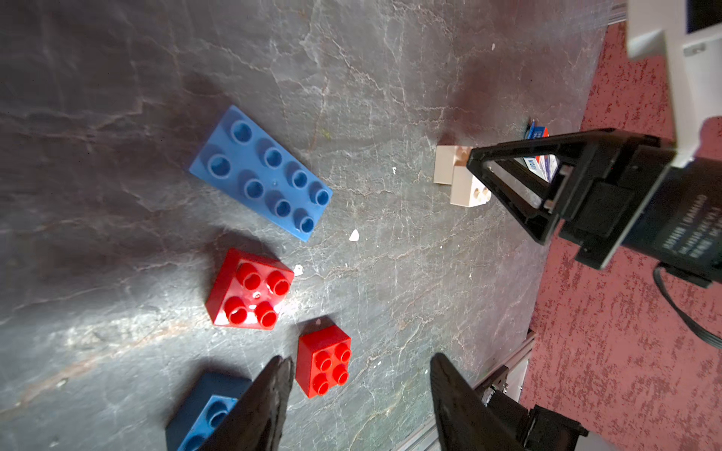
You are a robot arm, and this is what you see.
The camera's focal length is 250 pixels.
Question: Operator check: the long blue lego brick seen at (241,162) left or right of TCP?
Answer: Left.

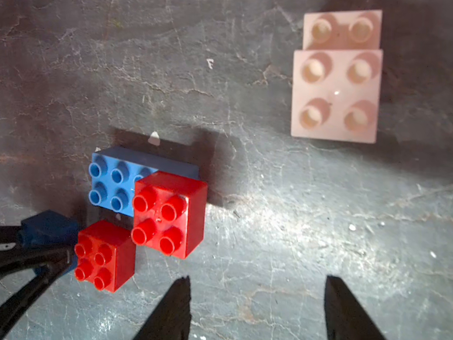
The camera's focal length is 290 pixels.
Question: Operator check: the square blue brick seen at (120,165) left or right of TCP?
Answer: Left.

